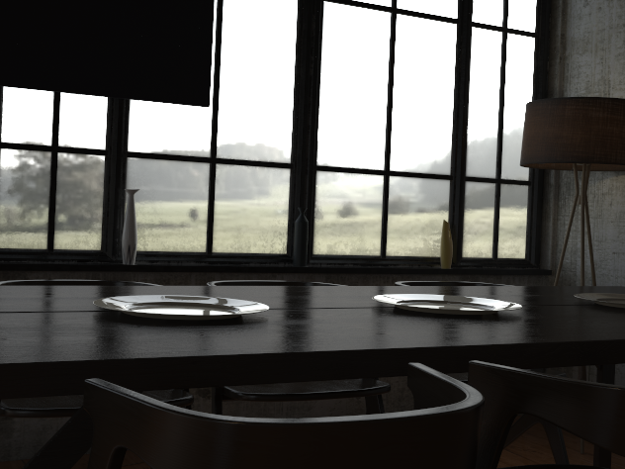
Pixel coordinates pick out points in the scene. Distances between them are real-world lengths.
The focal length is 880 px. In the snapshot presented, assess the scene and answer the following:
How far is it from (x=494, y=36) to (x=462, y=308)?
10.9 feet

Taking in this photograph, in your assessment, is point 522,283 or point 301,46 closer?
point 301,46

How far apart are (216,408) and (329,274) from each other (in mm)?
1865

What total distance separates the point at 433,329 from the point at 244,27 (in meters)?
3.04

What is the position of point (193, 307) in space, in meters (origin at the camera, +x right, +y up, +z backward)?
(-0.38, -0.23, -2.79)

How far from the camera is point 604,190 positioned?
577cm

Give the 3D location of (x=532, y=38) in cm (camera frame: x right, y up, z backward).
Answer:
(154, 137, -611)

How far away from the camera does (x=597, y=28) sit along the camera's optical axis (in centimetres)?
585

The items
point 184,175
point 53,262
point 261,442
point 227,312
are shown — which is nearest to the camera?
point 261,442

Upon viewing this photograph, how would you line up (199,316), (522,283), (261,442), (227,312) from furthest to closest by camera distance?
1. (522,283)
2. (227,312)
3. (199,316)
4. (261,442)

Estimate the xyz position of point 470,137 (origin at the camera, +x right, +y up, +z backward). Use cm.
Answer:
(106, 65, -589)

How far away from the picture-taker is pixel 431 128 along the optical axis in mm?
5734

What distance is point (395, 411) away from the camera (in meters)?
5.56

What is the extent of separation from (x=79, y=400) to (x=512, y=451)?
2.83 metres

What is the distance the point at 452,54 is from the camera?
5.79 meters

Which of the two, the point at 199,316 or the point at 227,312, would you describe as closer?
the point at 199,316

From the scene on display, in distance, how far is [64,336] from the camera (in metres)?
2.06

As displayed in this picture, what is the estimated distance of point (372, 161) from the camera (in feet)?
18.1

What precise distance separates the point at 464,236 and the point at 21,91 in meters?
2.99

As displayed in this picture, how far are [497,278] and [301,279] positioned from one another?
1497 mm

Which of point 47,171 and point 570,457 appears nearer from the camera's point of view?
point 47,171

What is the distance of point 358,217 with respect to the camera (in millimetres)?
5491

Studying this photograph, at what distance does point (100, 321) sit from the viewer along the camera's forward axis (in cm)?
237
